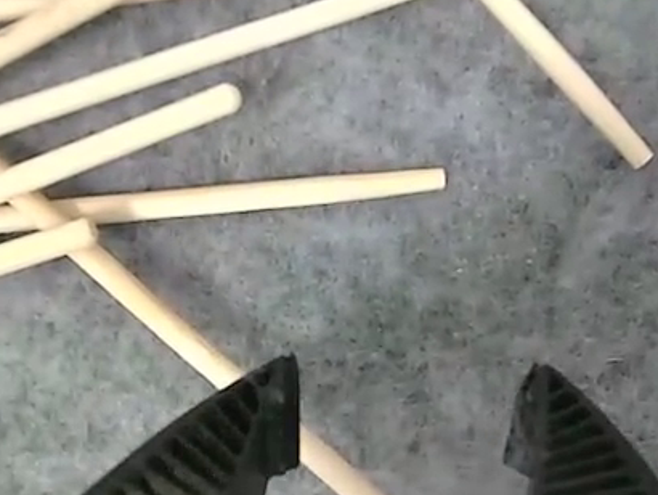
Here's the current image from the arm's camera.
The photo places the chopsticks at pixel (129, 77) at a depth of 0.148 m.
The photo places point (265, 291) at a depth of 0.153 m.
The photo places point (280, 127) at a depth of 0.154 m.
